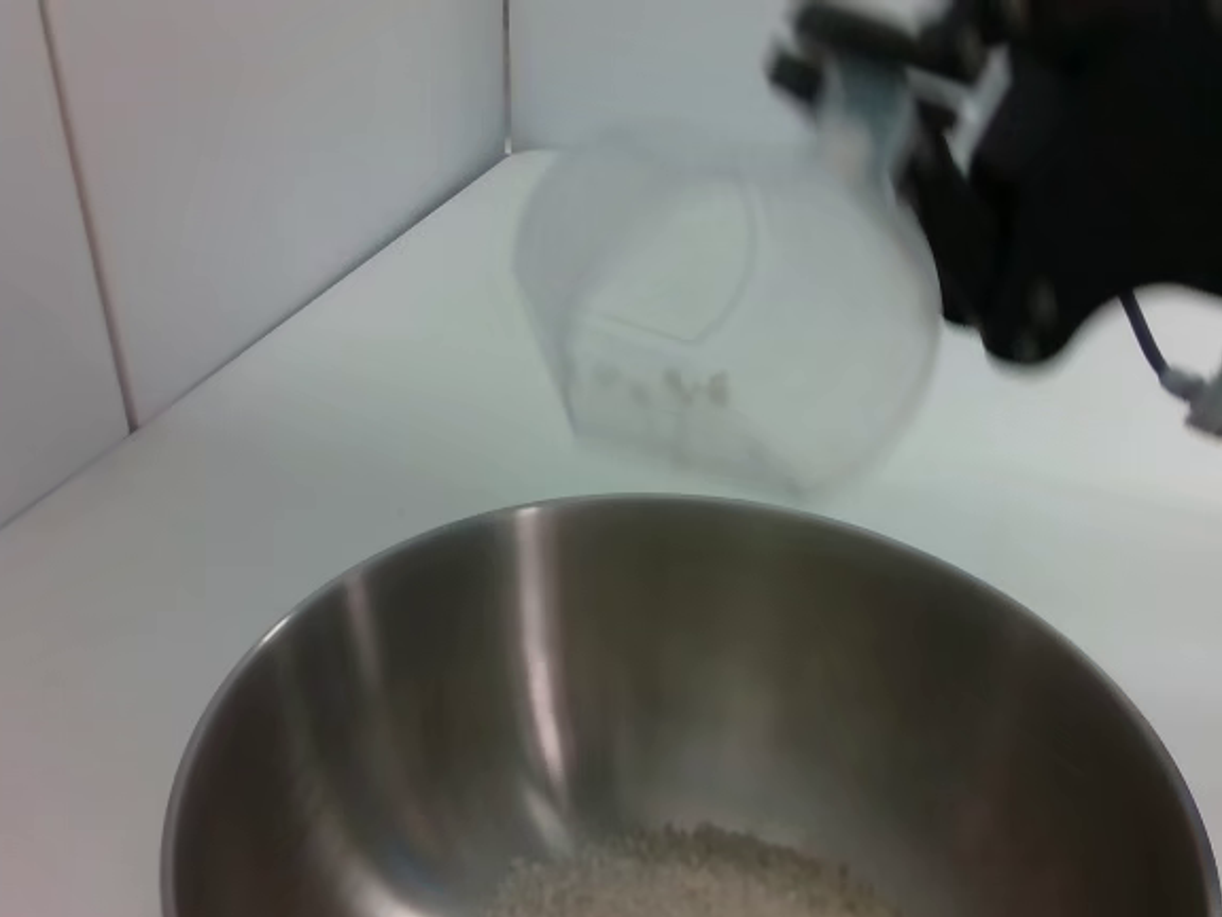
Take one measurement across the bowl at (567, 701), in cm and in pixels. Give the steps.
Real span ≈ 21.9 cm
Opposite edges: (185, 757), (1170, 757)
Span in pixels = 1170 − 185 = 985 px
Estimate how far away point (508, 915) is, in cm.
35.7
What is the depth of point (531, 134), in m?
0.846
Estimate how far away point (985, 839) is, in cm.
34.1
